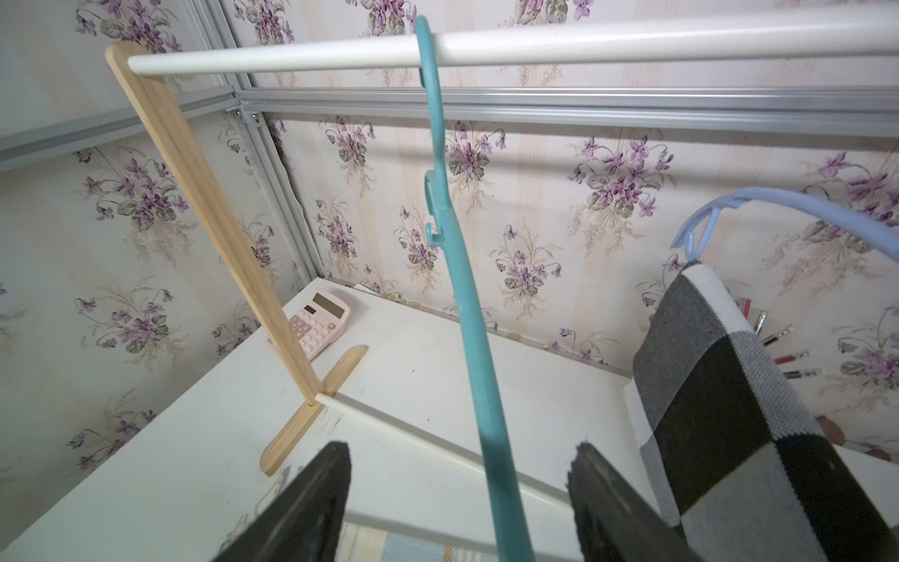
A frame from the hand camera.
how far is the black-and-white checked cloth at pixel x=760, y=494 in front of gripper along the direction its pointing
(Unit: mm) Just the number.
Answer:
55
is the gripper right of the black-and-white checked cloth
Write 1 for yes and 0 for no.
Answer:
0
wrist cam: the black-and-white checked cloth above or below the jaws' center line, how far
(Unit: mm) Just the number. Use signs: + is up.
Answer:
-106
